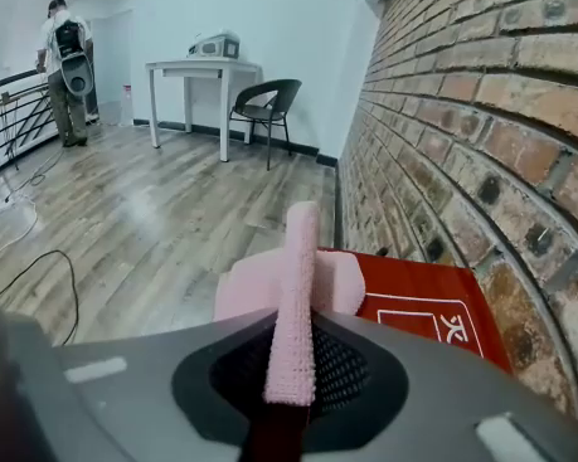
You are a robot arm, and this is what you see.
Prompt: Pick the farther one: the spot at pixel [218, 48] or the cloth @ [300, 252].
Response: the spot at pixel [218, 48]

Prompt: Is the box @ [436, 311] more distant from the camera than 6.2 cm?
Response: yep

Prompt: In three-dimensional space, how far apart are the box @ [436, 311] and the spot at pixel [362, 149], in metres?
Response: 0.915 m

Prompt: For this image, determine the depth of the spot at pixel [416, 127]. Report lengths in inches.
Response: 13.9 in

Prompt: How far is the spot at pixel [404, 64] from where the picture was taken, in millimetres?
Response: 432 mm

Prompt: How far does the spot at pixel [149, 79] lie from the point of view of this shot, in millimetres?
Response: 1074 mm

